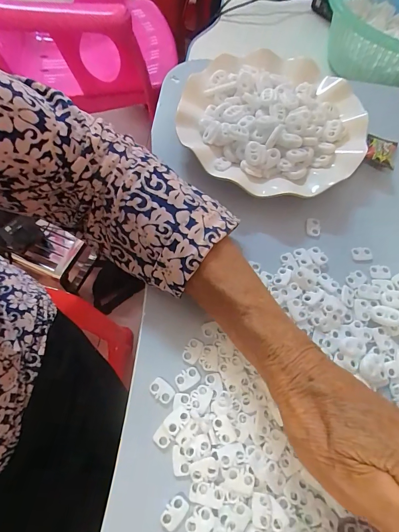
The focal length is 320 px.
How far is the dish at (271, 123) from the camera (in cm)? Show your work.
Endpoints: (175, 123), (368, 123)
Real size: about 19.9 cm
Size in the image = 368 - 175 = 193 px
Depth = focal length * real size / size in the image = 320 * 19.9 / 193 = 33.0 cm
